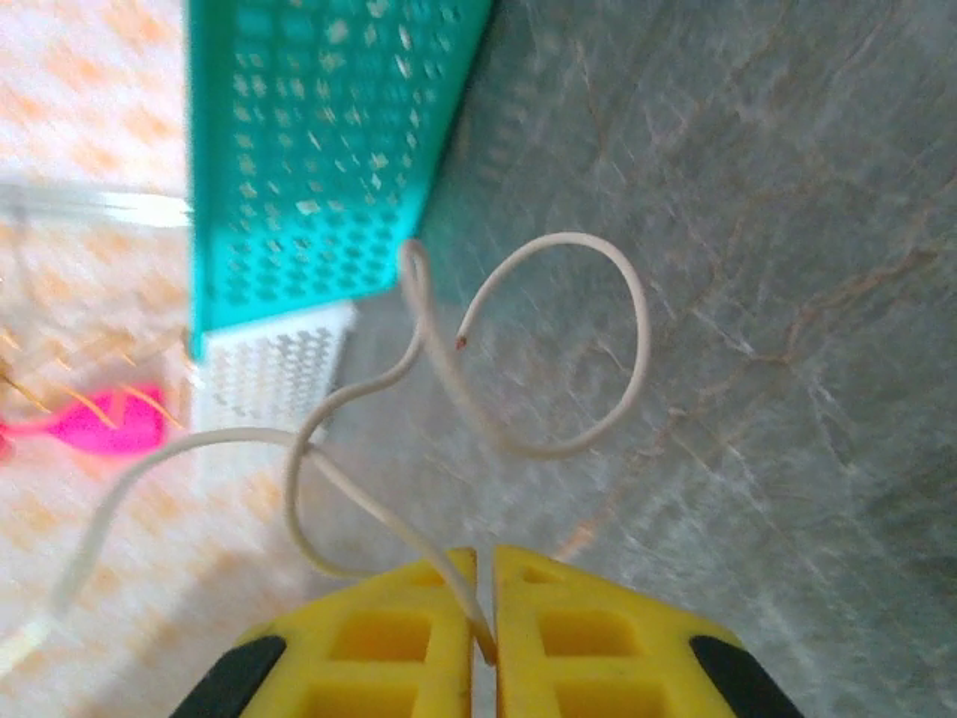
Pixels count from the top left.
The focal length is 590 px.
Prompt: How much does the wrist need to advance for the fingertips to be even with the teal basket at (x=323, y=100), in millimetres? Use a full sentence.
Response: The fingertips would draw level with the teal basket at (x=323, y=100) after a forward move of 158 mm.

Prompt: What planar nudge makes the fingers point straight at the teal basket at (x=323, y=100), in millimetres? Use a full sentence.
Response: Lining up the fingers on the teal basket at (x=323, y=100) means moving them 58 mm to the left and 63 mm up.

